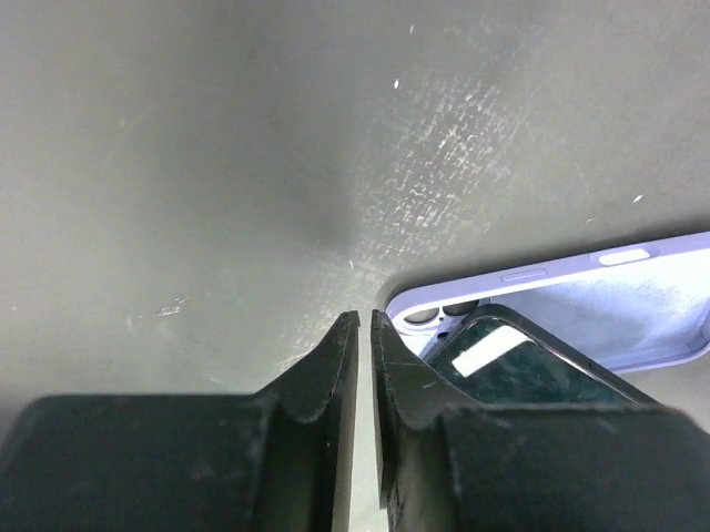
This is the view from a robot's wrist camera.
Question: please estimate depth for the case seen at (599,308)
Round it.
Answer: 20 cm

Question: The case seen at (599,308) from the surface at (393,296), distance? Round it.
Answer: 10 cm

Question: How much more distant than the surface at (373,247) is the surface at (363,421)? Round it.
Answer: 7 cm

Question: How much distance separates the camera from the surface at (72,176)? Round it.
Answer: 14 cm

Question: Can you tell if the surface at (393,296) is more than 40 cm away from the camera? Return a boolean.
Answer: false

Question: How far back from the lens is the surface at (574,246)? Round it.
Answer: 17 cm

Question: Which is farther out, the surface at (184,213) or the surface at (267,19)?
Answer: the surface at (184,213)

